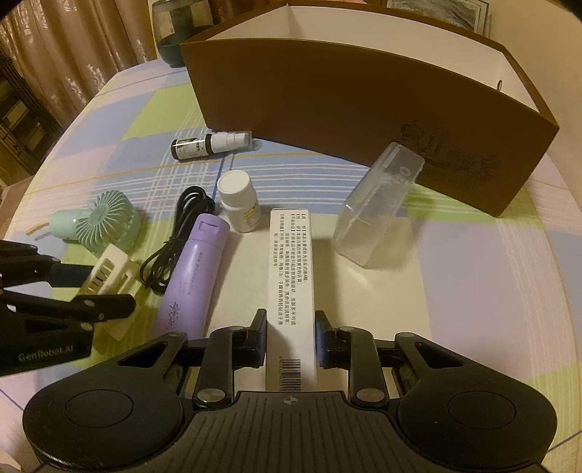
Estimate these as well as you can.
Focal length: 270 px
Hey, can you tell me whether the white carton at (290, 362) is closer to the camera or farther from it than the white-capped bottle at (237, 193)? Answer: closer
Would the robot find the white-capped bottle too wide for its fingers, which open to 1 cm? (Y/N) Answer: Y
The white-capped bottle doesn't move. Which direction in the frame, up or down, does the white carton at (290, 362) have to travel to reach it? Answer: up
